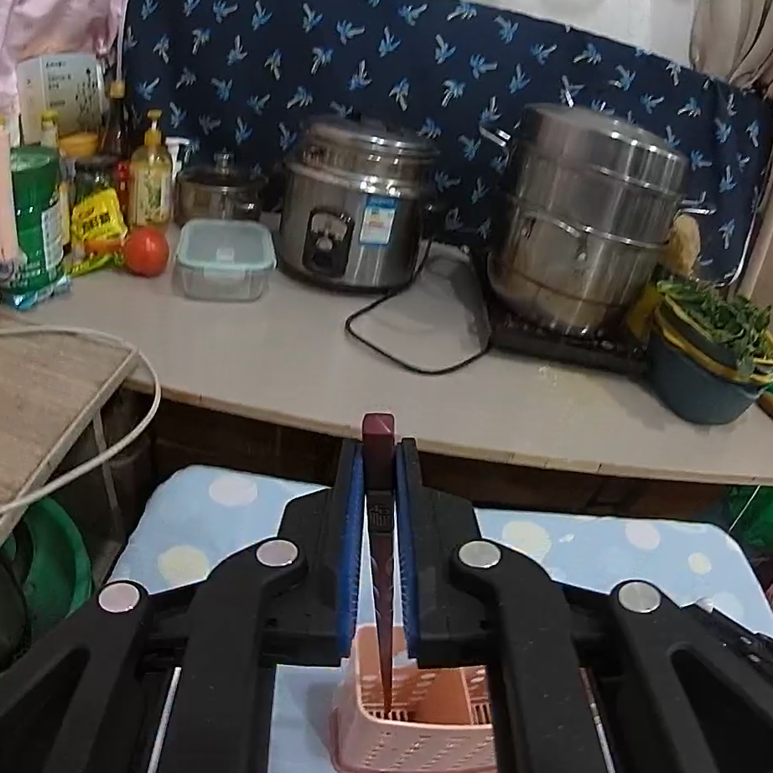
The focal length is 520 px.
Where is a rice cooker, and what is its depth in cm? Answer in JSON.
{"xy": [357, 211], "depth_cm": 75.0}
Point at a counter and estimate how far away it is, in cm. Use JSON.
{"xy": [504, 396], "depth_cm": 65.5}
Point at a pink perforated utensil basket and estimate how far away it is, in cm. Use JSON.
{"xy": [420, 739], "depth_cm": 20.0}
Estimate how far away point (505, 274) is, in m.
0.770
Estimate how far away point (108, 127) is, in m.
0.828
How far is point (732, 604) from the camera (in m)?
0.402
